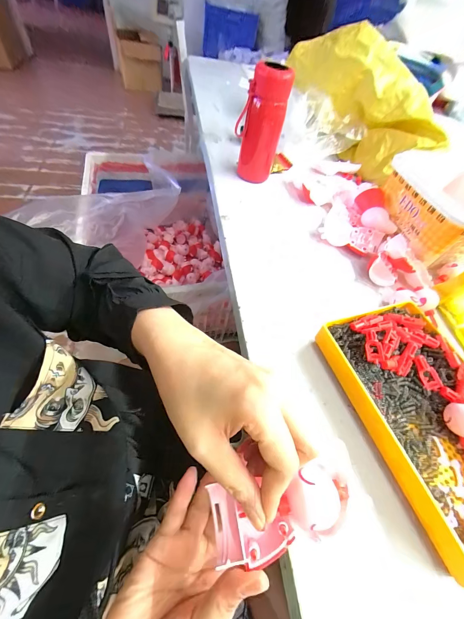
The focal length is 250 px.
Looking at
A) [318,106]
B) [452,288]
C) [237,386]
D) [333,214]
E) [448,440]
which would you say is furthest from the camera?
[318,106]

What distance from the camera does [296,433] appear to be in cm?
15.8

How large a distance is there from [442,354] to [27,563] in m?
0.436

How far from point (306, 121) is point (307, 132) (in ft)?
0.079

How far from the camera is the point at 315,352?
32.2 centimetres

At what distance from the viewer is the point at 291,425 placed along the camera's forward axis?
0.520 feet

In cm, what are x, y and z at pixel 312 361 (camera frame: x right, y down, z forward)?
(10.0, 6.5, 31.7)

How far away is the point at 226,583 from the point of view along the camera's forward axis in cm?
15.3

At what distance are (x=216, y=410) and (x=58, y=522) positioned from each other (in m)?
0.194

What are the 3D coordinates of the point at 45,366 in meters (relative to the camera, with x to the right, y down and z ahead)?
(-0.160, 0.049, 0.218)

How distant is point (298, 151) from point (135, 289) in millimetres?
525

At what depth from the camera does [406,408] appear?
272mm

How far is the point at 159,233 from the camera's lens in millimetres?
1323

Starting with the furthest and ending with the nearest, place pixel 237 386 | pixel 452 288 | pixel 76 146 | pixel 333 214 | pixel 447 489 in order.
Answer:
1. pixel 76 146
2. pixel 333 214
3. pixel 452 288
4. pixel 447 489
5. pixel 237 386

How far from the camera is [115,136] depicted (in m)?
2.317

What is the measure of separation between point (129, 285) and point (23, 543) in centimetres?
22.4

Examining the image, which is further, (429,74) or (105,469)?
(429,74)

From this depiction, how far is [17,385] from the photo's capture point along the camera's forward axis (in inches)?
8.36

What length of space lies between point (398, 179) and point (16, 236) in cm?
56.2

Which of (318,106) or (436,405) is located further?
(318,106)

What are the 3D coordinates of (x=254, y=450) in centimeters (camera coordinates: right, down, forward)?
(1.6, 10.0, 18.2)

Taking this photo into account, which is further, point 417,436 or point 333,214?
point 333,214

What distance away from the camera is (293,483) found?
0.174 meters
